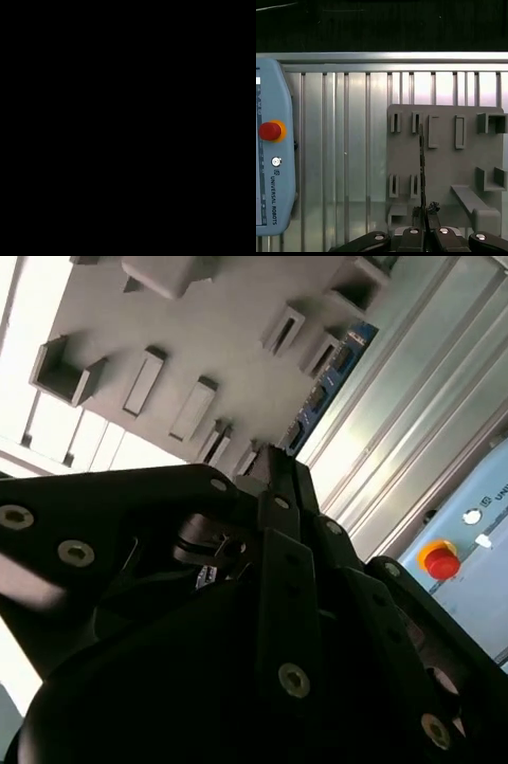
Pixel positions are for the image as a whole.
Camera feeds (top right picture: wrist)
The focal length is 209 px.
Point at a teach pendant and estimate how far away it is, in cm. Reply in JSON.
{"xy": [264, 184], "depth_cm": 34.0}
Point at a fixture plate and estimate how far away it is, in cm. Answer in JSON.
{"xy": [448, 157], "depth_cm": 37.0}
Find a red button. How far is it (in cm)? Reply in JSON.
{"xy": [270, 130], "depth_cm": 31.5}
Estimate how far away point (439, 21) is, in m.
1.18
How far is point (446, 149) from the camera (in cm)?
37.0
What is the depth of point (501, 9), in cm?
117.6
